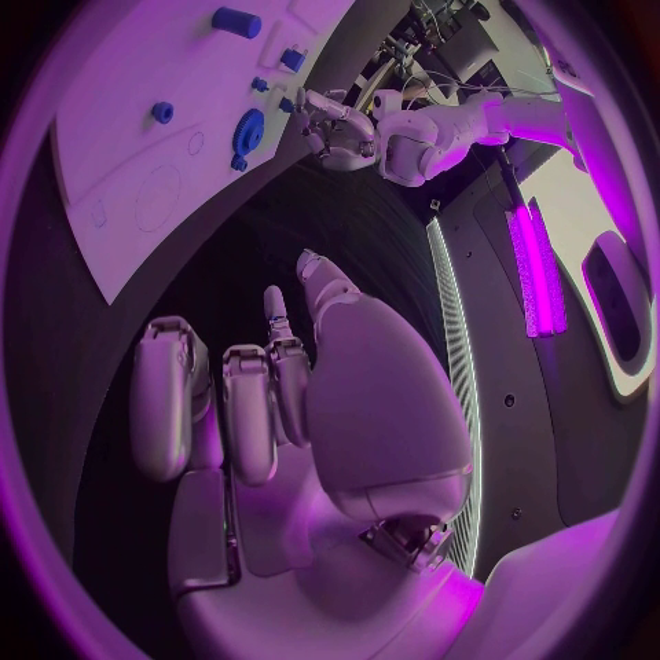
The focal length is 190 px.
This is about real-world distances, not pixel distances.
distance the spot at x=208, y=167 to the spot at x=186, y=161	1.9 inches
distance the spot at x=466, y=235 to the spot at x=228, y=161	87.2 inches
distance the spot at x=259, y=140 to the spot at x=238, y=154	1.5 inches
closer one (the spot at x=466, y=235, the spot at x=228, y=161)	the spot at x=228, y=161
the spot at x=238, y=154 depth (from camera)	8.3 inches
sensor-to-spot at x=208, y=167 distance	7.0 inches
viewer distance to the spot at x=259, y=140	8.6 inches
